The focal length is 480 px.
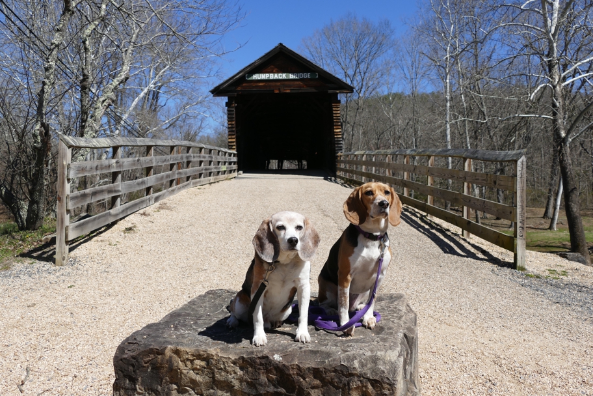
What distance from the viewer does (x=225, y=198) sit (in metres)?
11.8

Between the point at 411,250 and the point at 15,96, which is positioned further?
the point at 15,96

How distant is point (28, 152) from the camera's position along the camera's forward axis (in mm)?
9414

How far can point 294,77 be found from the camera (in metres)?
20.4

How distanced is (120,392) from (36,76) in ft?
37.0

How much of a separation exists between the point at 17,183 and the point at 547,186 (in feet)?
84.4

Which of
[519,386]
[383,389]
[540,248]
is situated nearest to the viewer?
[383,389]

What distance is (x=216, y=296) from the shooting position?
3920 mm

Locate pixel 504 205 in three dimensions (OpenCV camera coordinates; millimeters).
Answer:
(3129, 112, 7152)

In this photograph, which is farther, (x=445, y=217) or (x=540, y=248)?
(x=540, y=248)

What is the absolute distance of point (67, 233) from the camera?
6.31 metres

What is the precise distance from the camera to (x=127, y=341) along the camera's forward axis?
2.93 m

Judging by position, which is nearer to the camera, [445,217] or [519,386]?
[519,386]

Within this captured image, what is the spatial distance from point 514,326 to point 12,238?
775 centimetres

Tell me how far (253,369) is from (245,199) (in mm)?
9162

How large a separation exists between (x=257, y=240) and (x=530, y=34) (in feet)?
39.6

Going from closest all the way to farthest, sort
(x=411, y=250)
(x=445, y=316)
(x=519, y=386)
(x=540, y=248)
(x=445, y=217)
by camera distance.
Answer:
(x=519, y=386) → (x=445, y=316) → (x=411, y=250) → (x=445, y=217) → (x=540, y=248)

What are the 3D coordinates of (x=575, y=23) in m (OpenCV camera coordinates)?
(6.99, -4.38, 11.95)

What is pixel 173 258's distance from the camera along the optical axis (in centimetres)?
689

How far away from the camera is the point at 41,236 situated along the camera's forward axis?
8.24 metres

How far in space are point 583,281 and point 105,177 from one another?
1681 centimetres

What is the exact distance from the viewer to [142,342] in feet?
9.48

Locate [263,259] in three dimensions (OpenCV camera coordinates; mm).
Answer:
(-182, 340, 2639)
